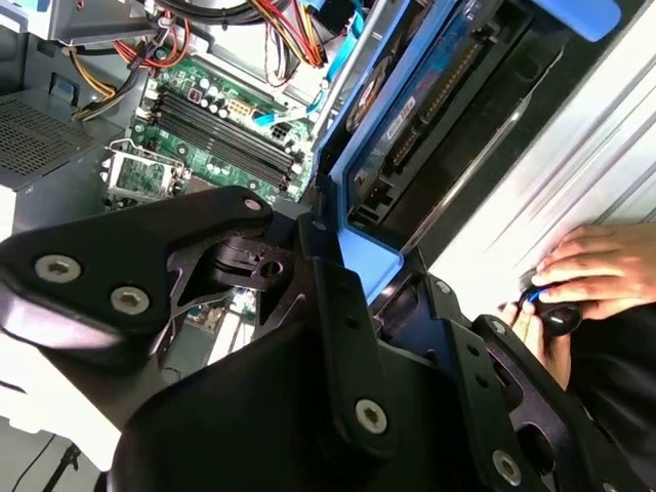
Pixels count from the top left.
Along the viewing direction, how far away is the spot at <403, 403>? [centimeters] about 7.9 centimeters
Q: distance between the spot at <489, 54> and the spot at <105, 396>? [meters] about 0.123 meters
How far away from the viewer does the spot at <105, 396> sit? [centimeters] about 6.1 centimeters
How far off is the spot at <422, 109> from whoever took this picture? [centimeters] about 12.5 centimeters
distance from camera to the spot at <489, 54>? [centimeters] about 11.4 centimeters
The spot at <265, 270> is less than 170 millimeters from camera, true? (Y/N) Y
